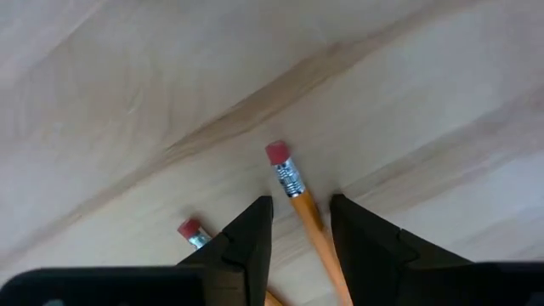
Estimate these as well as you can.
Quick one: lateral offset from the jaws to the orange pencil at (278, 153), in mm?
My estimate is 9 mm left.
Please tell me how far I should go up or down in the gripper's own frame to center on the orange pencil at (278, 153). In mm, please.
You need 23 mm up.
